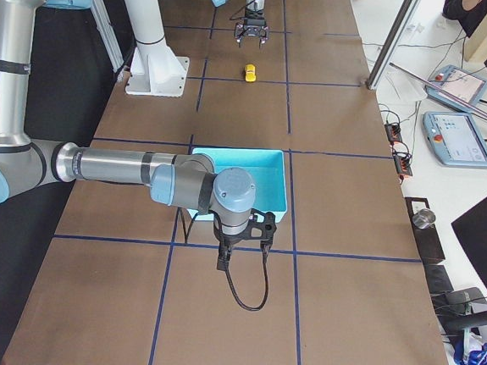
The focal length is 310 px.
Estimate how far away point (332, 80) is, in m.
1.477
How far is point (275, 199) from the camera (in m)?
1.114
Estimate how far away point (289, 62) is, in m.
1.553
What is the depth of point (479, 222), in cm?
90.2
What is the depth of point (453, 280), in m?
1.042
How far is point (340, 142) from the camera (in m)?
1.266
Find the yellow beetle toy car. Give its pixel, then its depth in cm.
(250, 69), 147.1 cm
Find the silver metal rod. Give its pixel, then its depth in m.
(448, 93), 1.499 m
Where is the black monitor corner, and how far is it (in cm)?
(480, 229), 89.9 cm
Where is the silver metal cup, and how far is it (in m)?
(422, 218), 1.083 m
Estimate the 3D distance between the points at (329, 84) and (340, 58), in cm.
20.5
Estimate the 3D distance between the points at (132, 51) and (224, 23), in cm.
60.1
